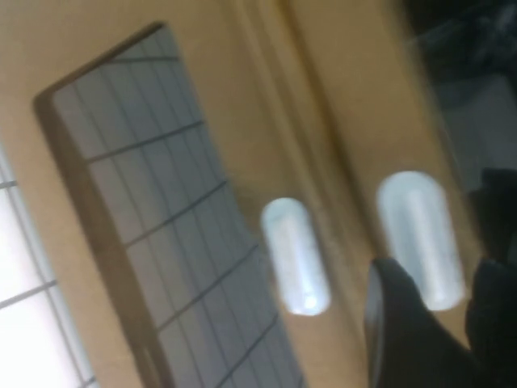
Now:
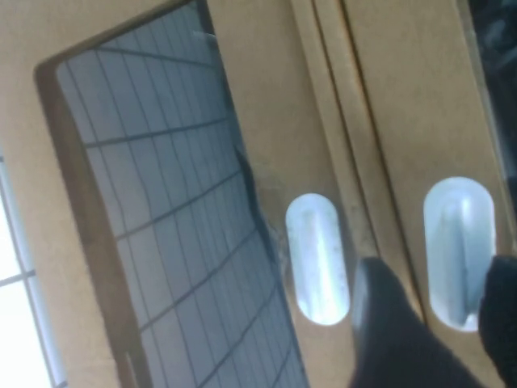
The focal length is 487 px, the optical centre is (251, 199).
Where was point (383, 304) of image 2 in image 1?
on the gripper
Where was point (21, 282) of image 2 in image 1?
[42, 292]
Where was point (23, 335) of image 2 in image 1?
[50, 338]
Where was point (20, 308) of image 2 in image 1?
[46, 315]
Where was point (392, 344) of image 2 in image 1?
on the gripper
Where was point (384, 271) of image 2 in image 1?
on the gripper
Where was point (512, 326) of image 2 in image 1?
on the gripper
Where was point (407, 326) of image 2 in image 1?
on the gripper
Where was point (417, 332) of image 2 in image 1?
on the gripper
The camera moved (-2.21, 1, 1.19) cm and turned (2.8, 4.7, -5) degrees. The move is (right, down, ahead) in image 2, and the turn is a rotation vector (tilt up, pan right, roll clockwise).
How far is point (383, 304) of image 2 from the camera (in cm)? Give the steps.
In image 1: it moves with the camera, so can't triangulate
Depth by eye ~ 9.1 cm
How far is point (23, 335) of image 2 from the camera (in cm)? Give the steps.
In image 1: (50, 338)
Lens distortion: small
With the camera's turn undone = (50, 338) rotated by (-2.8, -4.7, 5) degrees = (-15, 349)
Disparity in x = -15 - 23 = -38 px
Pixels from centre = -15 - 251 = -266 px
Depth = (focal length * move right - pixels from centre * move ahead) / disparity = (487 * (-2.21) - (-266) * 1.19) / (-38) = (-1076.27 - (-316.54)) / (-38) = -759.73 / (-38) = 20.0 cm
